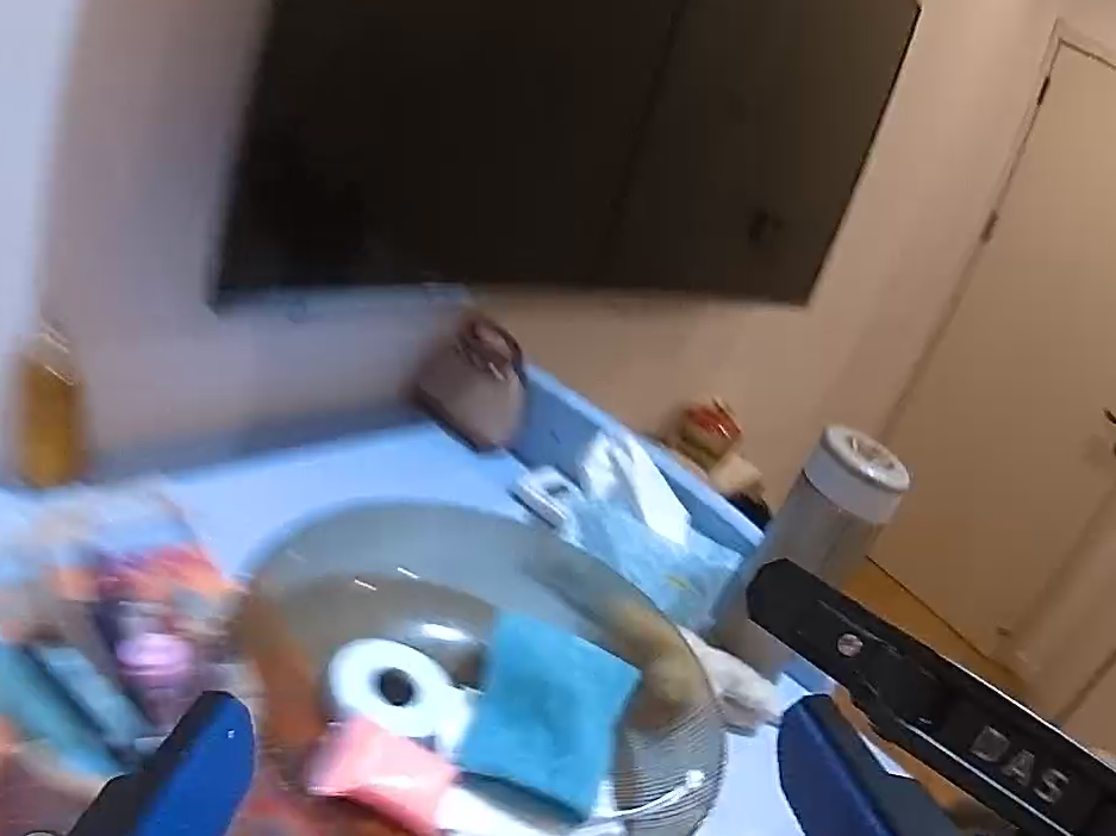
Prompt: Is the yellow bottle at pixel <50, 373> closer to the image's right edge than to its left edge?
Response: No

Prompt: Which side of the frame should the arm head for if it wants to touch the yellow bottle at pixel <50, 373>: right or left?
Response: Left

